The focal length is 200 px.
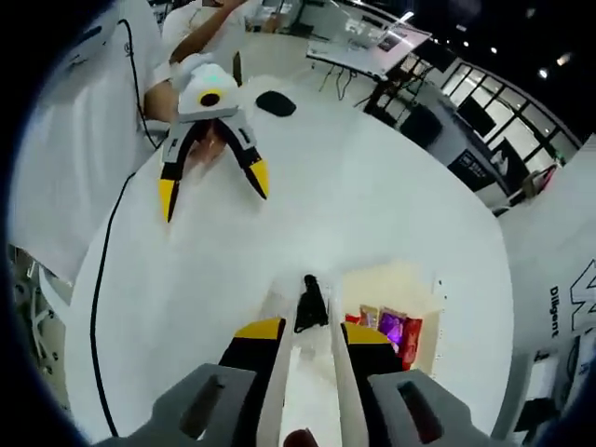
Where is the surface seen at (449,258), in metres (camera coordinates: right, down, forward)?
(0.321, 0.059, 0.368)

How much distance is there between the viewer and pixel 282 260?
0.823 feet

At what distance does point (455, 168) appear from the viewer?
1.60 meters

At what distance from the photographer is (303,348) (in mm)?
209

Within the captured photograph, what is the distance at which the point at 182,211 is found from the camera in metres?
0.23

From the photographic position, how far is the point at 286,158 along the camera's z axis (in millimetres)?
330

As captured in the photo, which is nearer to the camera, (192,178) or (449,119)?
(192,178)

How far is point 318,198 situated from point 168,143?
9.46 inches

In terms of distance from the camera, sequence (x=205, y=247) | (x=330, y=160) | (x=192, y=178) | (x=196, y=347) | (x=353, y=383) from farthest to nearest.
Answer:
(x=330, y=160) > (x=192, y=178) > (x=205, y=247) > (x=196, y=347) > (x=353, y=383)

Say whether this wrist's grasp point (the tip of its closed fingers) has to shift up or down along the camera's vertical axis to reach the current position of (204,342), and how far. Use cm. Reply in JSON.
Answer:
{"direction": "down", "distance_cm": 6.9}

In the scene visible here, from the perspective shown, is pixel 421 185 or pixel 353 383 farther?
pixel 421 185

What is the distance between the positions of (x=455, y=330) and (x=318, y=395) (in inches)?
12.46

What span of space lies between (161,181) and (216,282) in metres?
0.14

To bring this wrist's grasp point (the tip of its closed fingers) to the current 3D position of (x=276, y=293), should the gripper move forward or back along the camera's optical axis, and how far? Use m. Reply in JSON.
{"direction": "forward", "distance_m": 0.102}

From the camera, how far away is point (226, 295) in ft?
0.69

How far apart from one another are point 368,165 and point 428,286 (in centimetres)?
28.0

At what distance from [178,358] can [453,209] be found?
27.37 inches

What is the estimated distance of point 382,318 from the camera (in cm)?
24.3

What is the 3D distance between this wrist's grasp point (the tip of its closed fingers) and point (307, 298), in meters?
0.04

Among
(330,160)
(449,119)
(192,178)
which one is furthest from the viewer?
(449,119)

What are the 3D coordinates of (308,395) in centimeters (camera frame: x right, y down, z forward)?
(-0.1, 20.0, 18.2)

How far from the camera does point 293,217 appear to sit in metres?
0.28

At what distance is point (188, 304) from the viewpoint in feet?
0.62

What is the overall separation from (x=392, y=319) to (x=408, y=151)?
0.49 metres

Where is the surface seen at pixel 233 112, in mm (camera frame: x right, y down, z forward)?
(-103, -162, 214)

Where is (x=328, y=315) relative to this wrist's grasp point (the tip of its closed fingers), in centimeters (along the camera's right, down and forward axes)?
(0.3, 0.8, 1.4)

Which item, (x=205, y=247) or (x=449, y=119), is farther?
(x=449, y=119)
